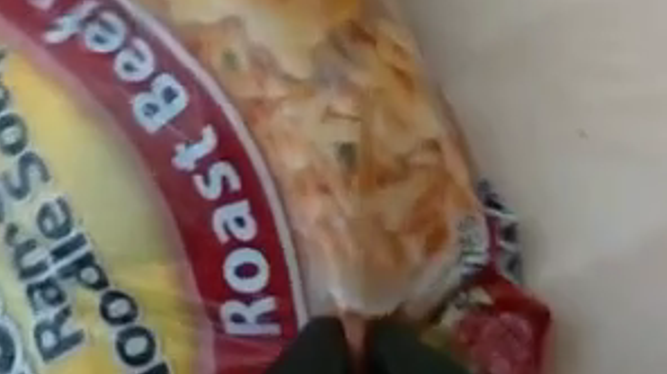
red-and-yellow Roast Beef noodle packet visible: Yes
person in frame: No
